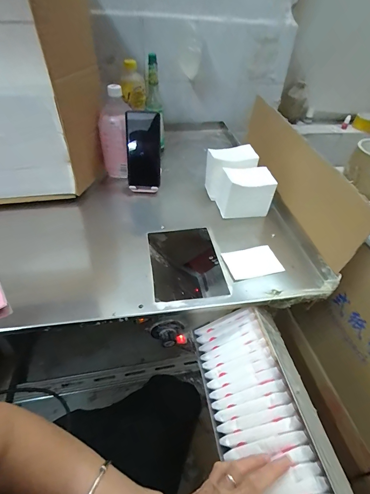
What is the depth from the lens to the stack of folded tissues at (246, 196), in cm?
60.3
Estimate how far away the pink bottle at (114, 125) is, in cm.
66.2
